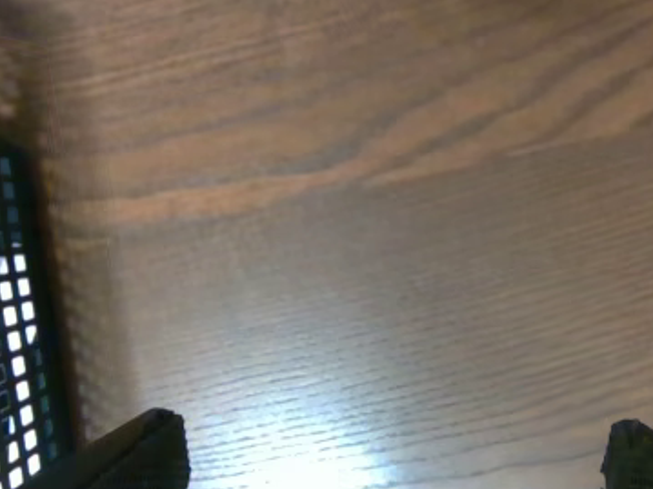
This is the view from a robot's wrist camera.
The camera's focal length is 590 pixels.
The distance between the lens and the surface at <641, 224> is 11.4 in.
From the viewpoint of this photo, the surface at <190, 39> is 12.5 in away.
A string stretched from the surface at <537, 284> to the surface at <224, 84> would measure 7.7 in.
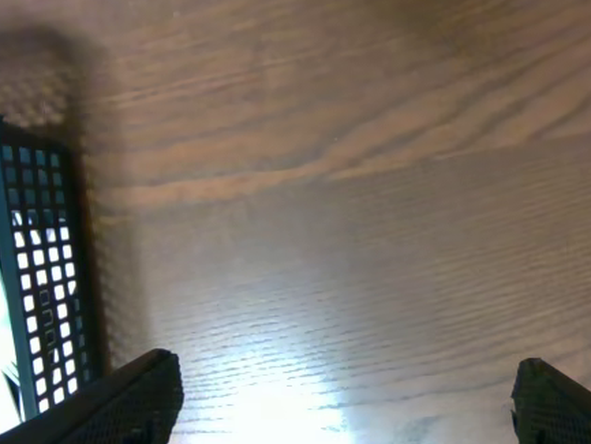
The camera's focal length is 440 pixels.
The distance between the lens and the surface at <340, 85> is 12.0 in.
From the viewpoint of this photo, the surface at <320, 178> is 12.2 in away.
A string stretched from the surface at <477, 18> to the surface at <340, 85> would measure 4.1 in.
